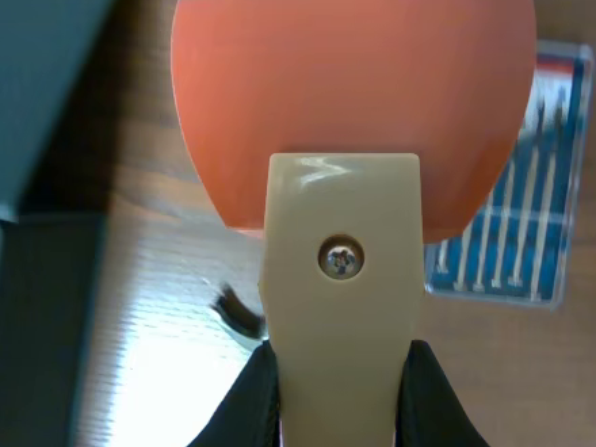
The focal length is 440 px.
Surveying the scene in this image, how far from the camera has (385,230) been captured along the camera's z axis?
91 mm

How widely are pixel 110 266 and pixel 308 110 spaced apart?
176 millimetres

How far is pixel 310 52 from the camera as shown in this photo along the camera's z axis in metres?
0.106

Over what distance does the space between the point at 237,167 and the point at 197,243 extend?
136mm

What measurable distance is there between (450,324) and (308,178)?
17.7cm

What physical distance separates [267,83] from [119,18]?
169 mm

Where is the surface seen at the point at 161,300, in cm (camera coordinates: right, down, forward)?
(-7.4, 4.2, 24.1)

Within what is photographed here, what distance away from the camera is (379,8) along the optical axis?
10.4cm

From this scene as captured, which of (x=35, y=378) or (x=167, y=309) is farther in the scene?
(x=167, y=309)

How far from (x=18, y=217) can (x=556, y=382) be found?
0.271 m

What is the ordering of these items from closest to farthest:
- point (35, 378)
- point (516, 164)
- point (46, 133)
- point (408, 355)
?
1. point (408, 355)
2. point (46, 133)
3. point (35, 378)
4. point (516, 164)

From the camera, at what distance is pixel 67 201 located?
0.782ft

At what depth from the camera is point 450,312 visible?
23.7 cm

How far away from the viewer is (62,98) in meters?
0.179

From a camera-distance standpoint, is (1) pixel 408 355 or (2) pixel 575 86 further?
(2) pixel 575 86

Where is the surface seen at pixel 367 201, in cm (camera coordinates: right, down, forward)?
(1.5, -0.5, 9.3)

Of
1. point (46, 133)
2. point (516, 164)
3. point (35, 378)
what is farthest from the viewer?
point (516, 164)

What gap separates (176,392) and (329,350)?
0.610ft

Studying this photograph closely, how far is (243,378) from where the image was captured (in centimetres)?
8.0

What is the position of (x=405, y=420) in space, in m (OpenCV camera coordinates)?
(0.017, 0.031, 0.069)

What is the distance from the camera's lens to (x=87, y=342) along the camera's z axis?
0.795ft

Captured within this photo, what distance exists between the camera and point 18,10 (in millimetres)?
199
